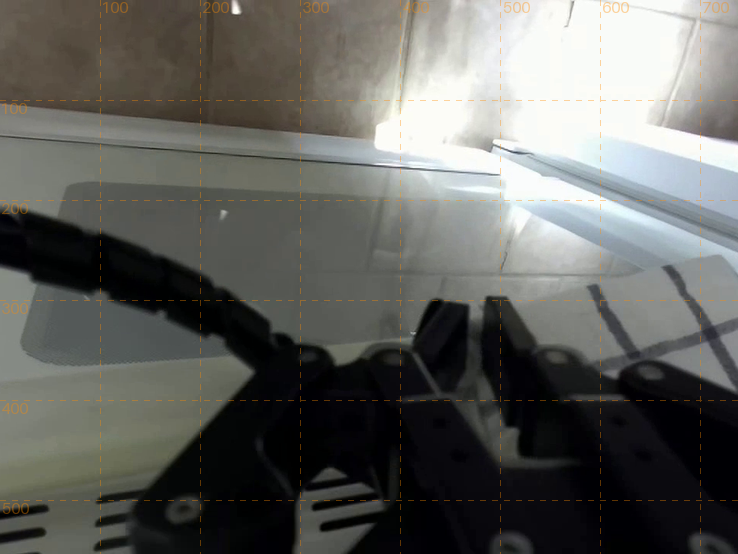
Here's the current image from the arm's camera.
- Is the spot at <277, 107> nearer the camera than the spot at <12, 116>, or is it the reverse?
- The spot at <12, 116>.
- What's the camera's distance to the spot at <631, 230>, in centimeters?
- 61.6 cm.
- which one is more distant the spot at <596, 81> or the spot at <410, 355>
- The spot at <596, 81>.
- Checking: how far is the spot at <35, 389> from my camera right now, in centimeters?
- 13.4 cm.
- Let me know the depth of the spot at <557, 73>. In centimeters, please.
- 101.8 cm.
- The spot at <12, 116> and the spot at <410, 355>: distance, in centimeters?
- 72.3 cm.
